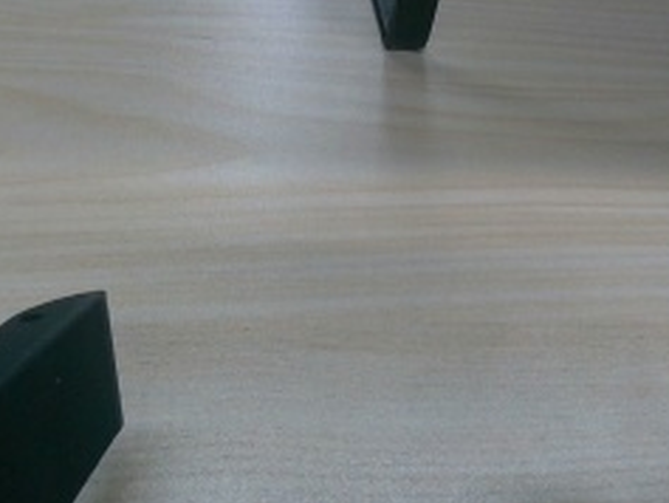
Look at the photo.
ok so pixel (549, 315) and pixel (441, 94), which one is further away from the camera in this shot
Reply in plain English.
Checking pixel (549, 315) against pixel (441, 94), the farther from the camera turns out to be pixel (441, 94).

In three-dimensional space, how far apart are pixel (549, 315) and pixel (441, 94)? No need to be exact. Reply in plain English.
The distance from pixel (549, 315) to pixel (441, 94) is 0.07 m.

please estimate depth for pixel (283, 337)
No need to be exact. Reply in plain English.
The distance from the camera to pixel (283, 337) is 0.11 m.

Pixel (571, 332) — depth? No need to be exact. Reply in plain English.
The scene depth at pixel (571, 332) is 0.12 m.

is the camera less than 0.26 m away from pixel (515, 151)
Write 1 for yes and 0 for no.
1

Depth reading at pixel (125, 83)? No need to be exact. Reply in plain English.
From the viewpoint of this photo, pixel (125, 83) is 0.15 m away.

